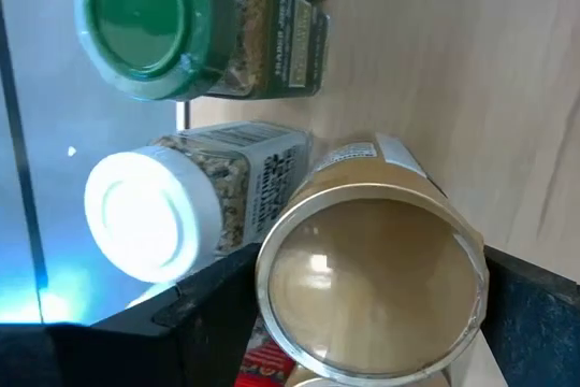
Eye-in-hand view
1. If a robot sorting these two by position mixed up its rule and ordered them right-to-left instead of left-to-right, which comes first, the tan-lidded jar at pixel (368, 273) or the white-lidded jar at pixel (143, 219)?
the tan-lidded jar
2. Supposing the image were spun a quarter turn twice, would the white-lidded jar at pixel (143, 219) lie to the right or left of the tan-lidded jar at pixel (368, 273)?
right
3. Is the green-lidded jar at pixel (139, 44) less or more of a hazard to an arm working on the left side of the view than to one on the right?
more
